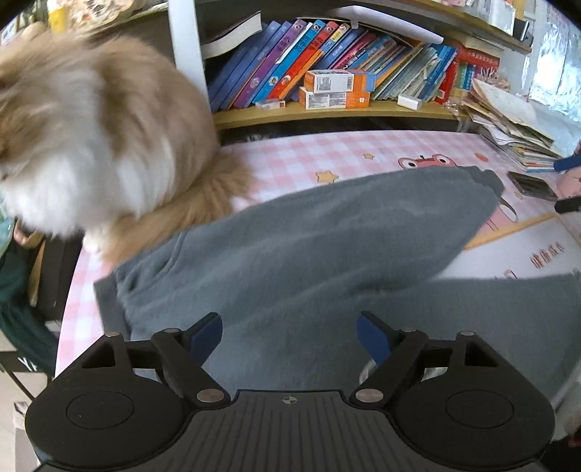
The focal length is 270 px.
### Compared to the spot at pixel (165, 99), how much farther from the lens is the spot at pixel (441, 109)?
0.324 m.

### Compared to the spot at pixel (334, 289), how much farther from the lens is the spot at pixel (368, 246)?
0.042 m.

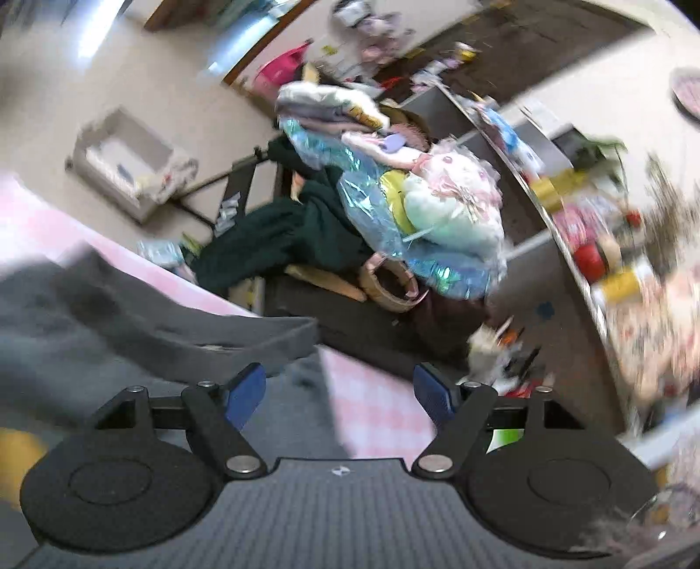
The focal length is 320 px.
### Compared to the spot at pixel (572, 100), how much farther from the lens is the spot at pixel (347, 50)?
0.902 m.

### Compared to the spot at pixel (207, 268), how much farther from the lens is the spot at pixel (415, 66)?
1.203 m.

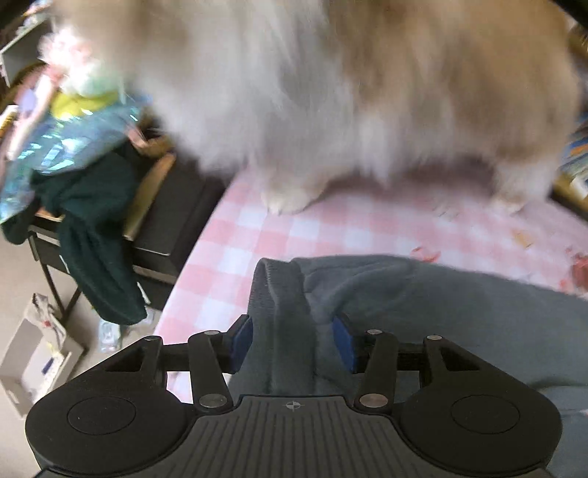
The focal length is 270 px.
### Compared to the spot at pixel (203, 373), how much farther from the lens is the spot at pixel (380, 316)?
0.124 m.

